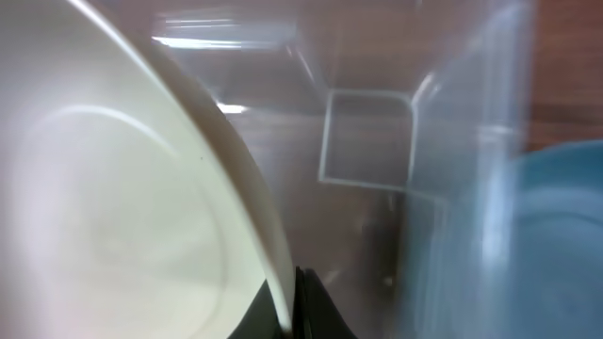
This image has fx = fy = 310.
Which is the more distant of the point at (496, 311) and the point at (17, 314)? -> The point at (496, 311)
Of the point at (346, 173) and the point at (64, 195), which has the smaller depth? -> The point at (64, 195)
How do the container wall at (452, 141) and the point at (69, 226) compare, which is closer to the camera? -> The point at (69, 226)
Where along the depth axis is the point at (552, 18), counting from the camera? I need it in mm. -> ~226mm
